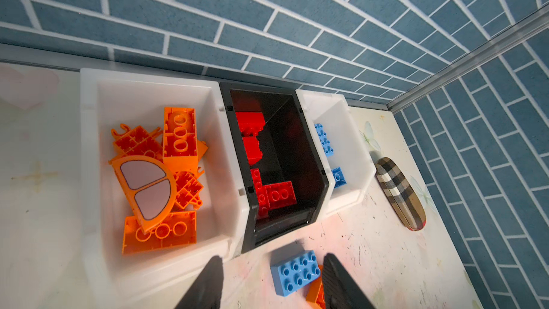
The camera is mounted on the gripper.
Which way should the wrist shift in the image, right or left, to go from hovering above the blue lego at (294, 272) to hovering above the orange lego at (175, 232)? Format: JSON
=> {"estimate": "left"}
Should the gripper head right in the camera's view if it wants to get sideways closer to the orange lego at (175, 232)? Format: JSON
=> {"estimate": "no"}
